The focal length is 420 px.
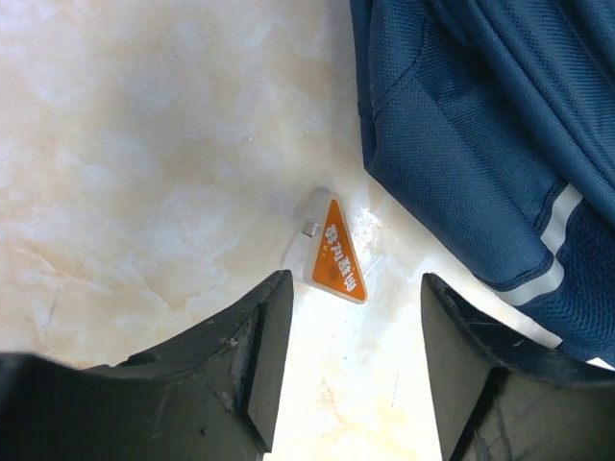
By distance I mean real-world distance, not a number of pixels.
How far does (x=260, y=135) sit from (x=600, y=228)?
0.147m

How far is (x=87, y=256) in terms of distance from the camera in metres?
0.159

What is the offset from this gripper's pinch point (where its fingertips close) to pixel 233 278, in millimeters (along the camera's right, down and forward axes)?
(-46, 0, 25)

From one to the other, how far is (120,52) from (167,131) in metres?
0.029

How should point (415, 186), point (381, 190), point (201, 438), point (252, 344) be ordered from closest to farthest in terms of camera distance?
point (201, 438) → point (252, 344) → point (415, 186) → point (381, 190)

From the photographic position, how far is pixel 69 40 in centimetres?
14.4

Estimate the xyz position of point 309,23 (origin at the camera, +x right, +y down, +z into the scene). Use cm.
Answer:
(0.1, -8.0, 16.1)

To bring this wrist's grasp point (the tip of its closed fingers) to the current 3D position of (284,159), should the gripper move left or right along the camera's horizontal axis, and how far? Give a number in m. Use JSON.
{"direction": "left", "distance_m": 0.026}

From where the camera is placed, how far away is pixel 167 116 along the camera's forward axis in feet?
0.511

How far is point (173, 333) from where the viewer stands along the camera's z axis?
172 millimetres

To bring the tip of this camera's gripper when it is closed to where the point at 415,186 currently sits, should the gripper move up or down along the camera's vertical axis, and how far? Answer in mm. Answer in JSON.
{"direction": "up", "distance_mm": 34}

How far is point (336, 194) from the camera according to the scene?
0.177 m

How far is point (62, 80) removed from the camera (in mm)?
146

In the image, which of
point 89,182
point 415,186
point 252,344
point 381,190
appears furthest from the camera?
point 381,190

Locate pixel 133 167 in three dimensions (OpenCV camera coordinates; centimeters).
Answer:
(-6.2, -2.3, 15.7)

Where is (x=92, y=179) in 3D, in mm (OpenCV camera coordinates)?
(-75, -18, 154)

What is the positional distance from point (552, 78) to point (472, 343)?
0.266ft

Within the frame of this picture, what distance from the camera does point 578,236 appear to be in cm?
16.0

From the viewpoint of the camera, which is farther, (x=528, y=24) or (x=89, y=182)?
(x=89, y=182)

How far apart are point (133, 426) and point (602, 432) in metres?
0.053

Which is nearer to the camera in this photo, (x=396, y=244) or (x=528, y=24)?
(x=528, y=24)

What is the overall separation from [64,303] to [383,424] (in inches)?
6.05

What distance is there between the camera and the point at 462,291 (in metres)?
0.203

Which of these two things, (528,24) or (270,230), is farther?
(270,230)

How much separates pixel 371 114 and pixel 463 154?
0.033 metres

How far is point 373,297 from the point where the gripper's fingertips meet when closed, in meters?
0.047

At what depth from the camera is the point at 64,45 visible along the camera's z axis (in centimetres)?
14.4
